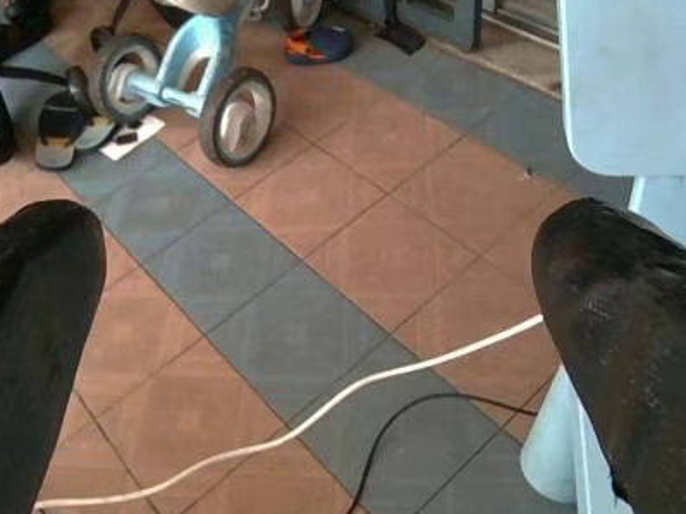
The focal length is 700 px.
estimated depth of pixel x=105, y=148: 131.3 centimetres.
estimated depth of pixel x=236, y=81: 114.0 centimetres.
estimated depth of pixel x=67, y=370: 8.8 centimetres.
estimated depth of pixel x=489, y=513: 87.4 centimetres.
